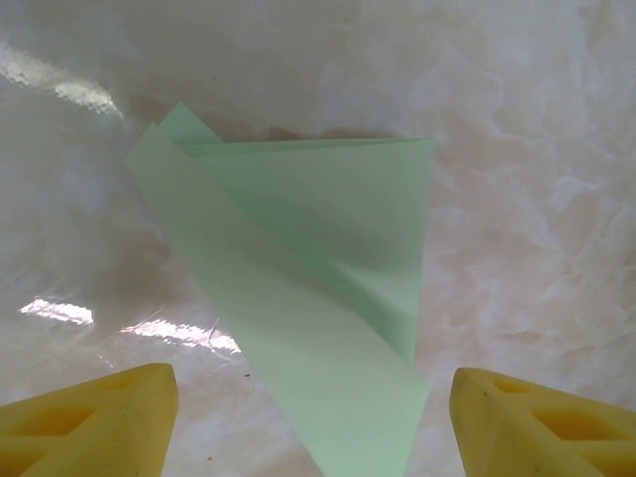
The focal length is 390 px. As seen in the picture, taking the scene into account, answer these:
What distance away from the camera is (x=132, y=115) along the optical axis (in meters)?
0.097

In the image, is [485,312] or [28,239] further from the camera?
[485,312]

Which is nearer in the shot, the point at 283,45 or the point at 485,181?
the point at 283,45

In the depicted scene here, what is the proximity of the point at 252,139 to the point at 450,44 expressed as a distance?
0.216ft

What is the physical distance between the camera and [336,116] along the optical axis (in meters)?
0.113

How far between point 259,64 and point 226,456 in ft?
0.425

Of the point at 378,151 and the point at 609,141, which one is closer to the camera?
the point at 378,151

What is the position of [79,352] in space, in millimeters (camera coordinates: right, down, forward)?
(-67, 32, 112)

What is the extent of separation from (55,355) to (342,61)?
116 mm

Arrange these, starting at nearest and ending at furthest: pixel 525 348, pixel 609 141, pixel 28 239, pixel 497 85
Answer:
pixel 28 239
pixel 497 85
pixel 609 141
pixel 525 348

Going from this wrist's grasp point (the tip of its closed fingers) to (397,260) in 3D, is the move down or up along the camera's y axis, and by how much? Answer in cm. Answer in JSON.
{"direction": "up", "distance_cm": 2.8}

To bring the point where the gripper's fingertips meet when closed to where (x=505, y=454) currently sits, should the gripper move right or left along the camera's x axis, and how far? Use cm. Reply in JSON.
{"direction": "right", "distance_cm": 3.4}

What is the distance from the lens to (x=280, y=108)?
0.352 ft

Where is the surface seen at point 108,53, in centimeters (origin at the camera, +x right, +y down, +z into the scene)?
(-4.8, -4.5, 9.2)

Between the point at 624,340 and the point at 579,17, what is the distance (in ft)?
0.487

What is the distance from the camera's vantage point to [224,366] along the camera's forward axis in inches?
5.00

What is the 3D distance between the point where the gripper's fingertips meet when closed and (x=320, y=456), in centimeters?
7.0

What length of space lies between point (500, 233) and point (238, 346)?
0.101 m

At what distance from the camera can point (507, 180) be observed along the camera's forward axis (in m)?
0.137

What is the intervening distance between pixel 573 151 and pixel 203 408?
16.0 cm

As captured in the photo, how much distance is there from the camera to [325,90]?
10.9 centimetres

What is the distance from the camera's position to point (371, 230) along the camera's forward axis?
0.124 meters

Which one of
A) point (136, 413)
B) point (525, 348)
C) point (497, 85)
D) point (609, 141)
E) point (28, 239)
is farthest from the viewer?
point (525, 348)

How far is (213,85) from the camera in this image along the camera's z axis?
0.101 m

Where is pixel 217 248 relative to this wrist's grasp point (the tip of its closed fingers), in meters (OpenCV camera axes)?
(-0.027, -0.032, 0.013)

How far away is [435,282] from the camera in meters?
0.142

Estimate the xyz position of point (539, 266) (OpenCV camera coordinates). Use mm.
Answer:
(90, 10, 154)
